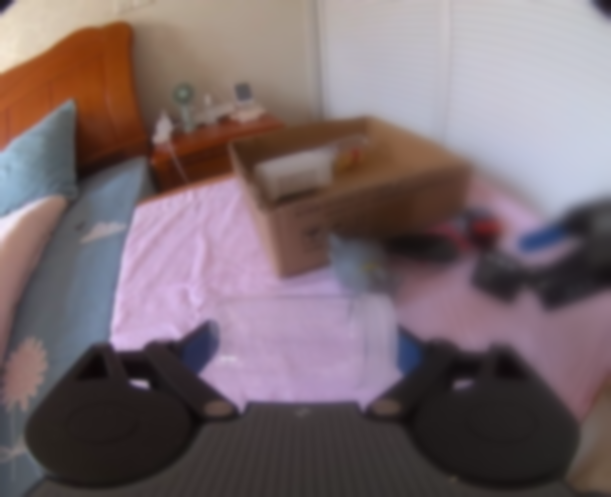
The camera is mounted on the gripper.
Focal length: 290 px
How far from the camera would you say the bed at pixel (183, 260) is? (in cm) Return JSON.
{"value_cm": 31.0}
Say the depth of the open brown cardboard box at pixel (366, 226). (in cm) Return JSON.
{"value_cm": 27.1}
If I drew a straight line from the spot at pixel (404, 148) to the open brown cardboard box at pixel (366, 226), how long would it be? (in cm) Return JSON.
{"value_cm": 20.9}
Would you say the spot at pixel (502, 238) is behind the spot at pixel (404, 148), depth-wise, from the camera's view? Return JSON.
{"value": false}
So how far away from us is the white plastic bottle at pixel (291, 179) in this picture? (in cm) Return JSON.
{"value_cm": 33.0}
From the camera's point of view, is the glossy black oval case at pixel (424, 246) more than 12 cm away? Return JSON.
{"value": true}
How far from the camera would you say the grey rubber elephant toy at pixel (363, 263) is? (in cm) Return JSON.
{"value_cm": 23.1}
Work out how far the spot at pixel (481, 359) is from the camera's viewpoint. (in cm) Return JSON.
{"value_cm": 7.9}
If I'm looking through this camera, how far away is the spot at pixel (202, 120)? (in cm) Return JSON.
{"value_cm": 101.4}
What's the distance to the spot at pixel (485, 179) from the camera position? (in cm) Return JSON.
{"value_cm": 58.0}
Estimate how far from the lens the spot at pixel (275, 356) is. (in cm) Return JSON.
{"value_cm": 12.1}
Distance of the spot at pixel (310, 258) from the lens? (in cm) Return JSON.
{"value_cm": 26.8}
